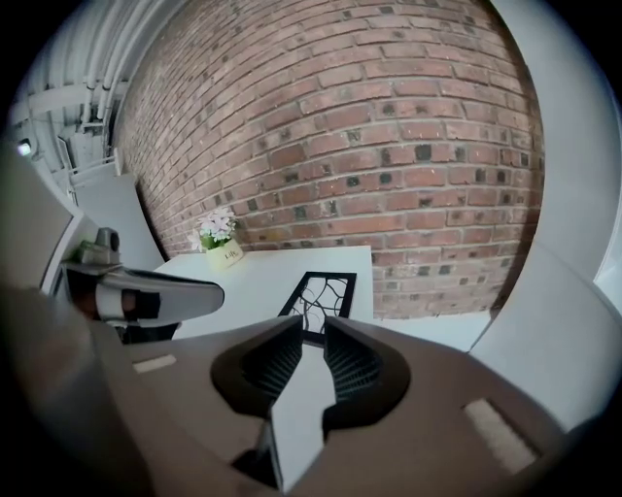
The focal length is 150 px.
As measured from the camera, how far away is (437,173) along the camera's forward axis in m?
0.277

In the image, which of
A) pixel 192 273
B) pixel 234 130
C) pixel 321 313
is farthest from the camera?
pixel 192 273

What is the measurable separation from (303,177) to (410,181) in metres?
0.282

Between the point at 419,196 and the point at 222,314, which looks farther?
the point at 419,196

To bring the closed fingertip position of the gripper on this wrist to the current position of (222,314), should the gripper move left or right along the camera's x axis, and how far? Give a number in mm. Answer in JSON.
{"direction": "left", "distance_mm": 186}

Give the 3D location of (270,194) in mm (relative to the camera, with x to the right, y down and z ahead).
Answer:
(-136, -162, 443)

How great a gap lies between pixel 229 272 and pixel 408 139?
62.0 cm

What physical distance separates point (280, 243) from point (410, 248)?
427 mm

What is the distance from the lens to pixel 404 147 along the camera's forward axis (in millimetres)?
279

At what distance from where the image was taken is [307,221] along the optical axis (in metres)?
0.449

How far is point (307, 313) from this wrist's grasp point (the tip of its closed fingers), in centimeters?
12.6

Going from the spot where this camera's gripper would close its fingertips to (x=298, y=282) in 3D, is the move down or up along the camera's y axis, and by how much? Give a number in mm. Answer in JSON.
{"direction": "down", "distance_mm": 22}

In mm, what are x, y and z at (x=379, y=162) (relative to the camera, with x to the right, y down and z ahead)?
(162, -205, 315)

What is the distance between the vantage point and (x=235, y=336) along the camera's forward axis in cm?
6.8

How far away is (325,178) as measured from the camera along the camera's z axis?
1.225 feet

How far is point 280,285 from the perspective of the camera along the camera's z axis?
1.038ft

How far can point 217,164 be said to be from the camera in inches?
17.54

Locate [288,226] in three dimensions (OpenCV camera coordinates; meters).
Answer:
(-0.084, -0.063, 0.479)

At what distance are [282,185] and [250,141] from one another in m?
0.180

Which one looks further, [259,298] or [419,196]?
[419,196]

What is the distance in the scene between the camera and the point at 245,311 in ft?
0.864

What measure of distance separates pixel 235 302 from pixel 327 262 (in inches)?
9.16

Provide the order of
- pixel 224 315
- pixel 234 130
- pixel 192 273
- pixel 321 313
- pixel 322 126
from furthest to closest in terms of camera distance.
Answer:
pixel 192 273, pixel 234 130, pixel 322 126, pixel 224 315, pixel 321 313

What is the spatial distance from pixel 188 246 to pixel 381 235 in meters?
1.051

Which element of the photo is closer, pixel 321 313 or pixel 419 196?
pixel 321 313

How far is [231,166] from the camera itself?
43.4 cm

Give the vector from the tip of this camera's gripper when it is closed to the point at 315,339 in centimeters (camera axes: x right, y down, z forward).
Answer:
(0.9, 7.3, 7.2)
